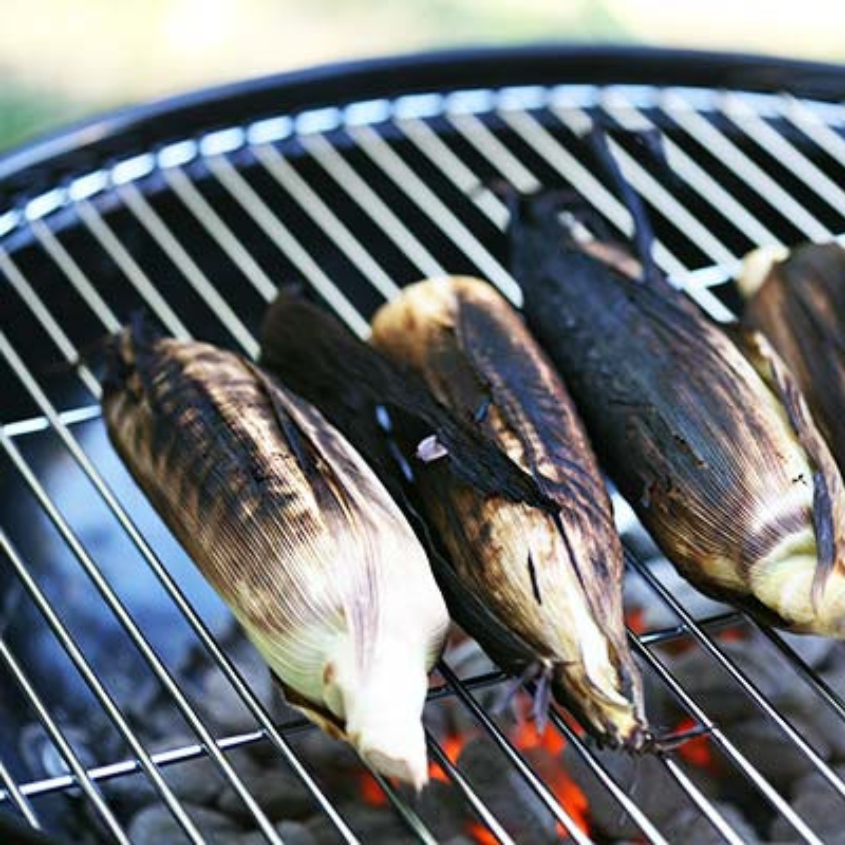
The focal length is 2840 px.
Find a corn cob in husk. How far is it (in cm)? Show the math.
Location: (520, 543)
Edge pixels: (440, 282), (609, 742)
Size in pixels = √((609 − 440)² + (742 − 282)²) = 490 px
Physical size ≈ 19.0 cm
Distance = focal length × physical size / size in pixels = 2840 × 19.0 / 490 = 110.1 cm
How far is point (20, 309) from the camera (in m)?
1.352
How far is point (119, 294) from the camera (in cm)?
136.2
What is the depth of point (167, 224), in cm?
140.1
